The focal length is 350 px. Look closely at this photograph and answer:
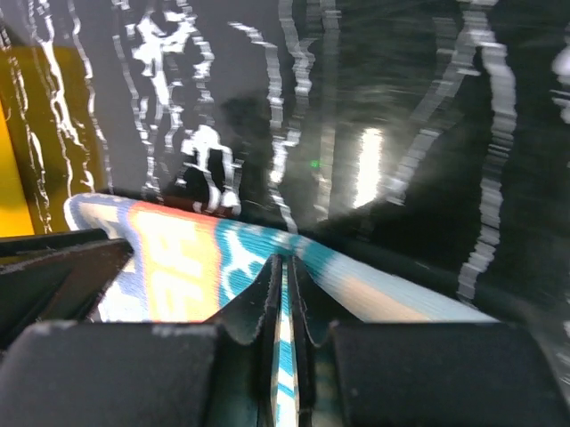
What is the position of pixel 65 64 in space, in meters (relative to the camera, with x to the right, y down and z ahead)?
(-0.135, -0.092, 0.208)

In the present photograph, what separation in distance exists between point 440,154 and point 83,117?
209 mm

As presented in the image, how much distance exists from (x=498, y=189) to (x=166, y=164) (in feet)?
0.498

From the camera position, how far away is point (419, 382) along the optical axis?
3.1 centimetres

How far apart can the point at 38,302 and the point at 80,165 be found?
9.9 centimetres

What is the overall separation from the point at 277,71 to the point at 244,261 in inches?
3.26

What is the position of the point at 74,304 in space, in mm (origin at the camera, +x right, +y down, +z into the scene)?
(-118, 48, 190)

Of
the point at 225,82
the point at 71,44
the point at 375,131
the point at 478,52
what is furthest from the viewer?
the point at 71,44

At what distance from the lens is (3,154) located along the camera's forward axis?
27.8 centimetres

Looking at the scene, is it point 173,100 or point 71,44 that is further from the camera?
point 71,44

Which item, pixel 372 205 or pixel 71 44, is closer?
pixel 372 205

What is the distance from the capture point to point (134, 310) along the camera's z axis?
241mm

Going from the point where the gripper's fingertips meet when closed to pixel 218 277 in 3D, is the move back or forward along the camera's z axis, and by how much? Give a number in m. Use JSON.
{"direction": "forward", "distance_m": 0.029}

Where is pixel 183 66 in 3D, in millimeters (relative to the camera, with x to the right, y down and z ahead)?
(-47, -68, 157)

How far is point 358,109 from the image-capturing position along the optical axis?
0.119 m

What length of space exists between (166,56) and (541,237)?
0.164 m

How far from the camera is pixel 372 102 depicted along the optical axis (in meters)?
0.116

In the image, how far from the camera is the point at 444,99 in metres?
0.104

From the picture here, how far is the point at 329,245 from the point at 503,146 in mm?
70

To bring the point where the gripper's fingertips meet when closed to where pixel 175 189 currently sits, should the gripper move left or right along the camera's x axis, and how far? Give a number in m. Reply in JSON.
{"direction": "left", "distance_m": 0.058}

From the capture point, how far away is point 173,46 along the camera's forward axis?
0.513 feet

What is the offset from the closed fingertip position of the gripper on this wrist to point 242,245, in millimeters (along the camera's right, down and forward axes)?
(-19, -7, 8)

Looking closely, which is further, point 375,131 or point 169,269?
point 169,269

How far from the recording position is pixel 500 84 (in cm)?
9.5

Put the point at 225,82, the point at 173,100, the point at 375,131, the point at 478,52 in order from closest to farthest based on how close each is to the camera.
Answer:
the point at 478,52, the point at 375,131, the point at 225,82, the point at 173,100

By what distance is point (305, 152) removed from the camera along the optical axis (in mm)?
136

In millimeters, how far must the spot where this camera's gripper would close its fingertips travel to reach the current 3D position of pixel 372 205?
46
